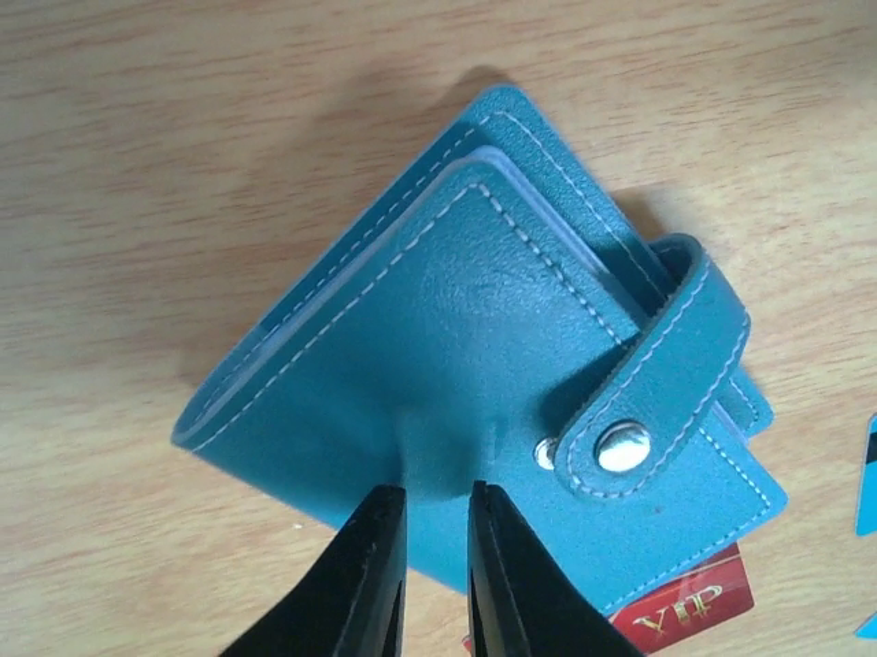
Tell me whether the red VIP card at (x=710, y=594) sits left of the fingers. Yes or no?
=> No
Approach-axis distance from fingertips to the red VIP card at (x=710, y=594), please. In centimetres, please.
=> Estimated 4.4 cm.
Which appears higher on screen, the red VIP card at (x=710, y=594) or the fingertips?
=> The fingertips are higher in the picture.
